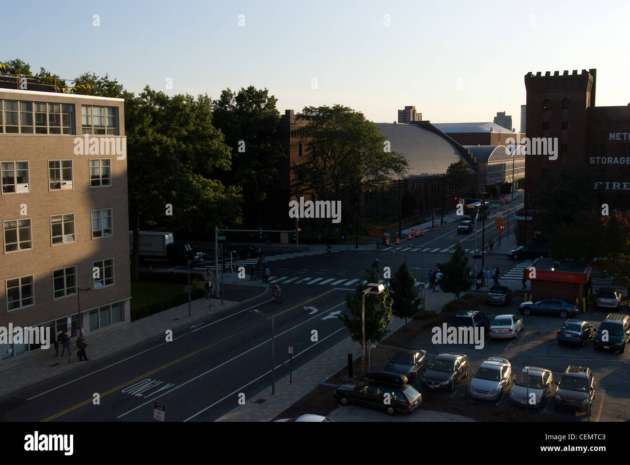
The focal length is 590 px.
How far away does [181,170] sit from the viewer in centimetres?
4716

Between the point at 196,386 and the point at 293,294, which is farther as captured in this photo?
the point at 293,294

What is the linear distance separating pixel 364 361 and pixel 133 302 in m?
19.5

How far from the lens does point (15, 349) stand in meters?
29.3

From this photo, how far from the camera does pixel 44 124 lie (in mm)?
31219

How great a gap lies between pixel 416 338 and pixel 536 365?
703 cm

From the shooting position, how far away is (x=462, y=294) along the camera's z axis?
4462 cm

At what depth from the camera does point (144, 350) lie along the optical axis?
31.7 m

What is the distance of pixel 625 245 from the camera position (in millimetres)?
41406

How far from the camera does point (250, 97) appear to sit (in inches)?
2931

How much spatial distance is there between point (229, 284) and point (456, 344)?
22.5m

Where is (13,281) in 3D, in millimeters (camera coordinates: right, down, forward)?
(-15014, 2440, 29594)

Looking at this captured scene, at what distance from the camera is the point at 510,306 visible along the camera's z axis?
40.6 metres

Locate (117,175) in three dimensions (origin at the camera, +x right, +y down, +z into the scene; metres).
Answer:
(-12.03, -3.44, 36.06)

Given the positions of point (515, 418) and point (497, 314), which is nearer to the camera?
point (515, 418)

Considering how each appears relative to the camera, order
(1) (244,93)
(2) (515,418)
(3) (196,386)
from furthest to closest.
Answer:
(1) (244,93)
(3) (196,386)
(2) (515,418)

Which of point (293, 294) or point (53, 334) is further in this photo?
point (293, 294)

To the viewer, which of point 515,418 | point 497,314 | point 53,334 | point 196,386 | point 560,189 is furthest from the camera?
point 560,189

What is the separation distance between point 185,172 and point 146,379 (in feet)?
79.3

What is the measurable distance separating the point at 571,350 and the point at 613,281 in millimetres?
12945

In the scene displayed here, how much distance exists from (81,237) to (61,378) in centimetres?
903

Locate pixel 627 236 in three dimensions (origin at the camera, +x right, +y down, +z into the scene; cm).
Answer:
(2254, 31, 4278)

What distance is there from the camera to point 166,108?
1860 inches
